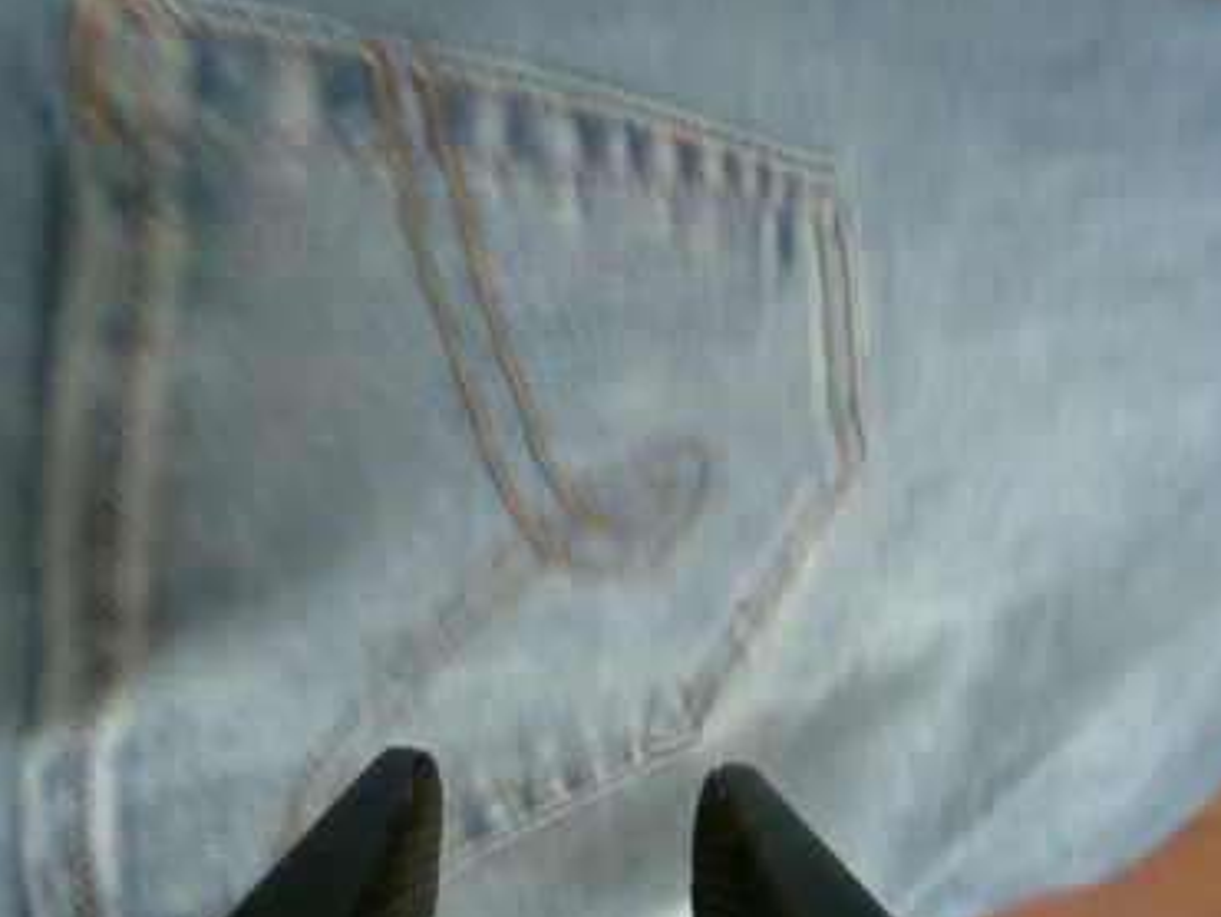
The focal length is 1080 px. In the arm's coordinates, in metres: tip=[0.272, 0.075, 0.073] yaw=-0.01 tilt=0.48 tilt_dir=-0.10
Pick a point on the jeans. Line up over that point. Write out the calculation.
Jeans: at (565, 305)
Where the gripper would land: (337, 446)
Error right in the picture ≈ 0.039 m
Error up in the picture ≈ 0.012 m
Picture right, in the arm's axes = (cos(yaw), sin(yaw)) = (cos(-0.01), sin(-0.01)) = (1.000, -0.010)
Picture up, in the arm's axes = (-sin(yaw), cos(yaw)) = (0.010, 1.000)
Move = error right · picture right + error up · picture up = 0.039 · (1.000, -0.010) + 0.012 · (0.010, 1.000) = (0.039, 0.012) m
Goal = tip + move = (0.272, 0.075) + (0.039, 0.012) = (0.311, 0.087) m
Distance to move = √(0.039² + 0.012²) = 0.041 m
Lined up before moving (within 0.02 m)? 0.041 ≥ 0.02, so no
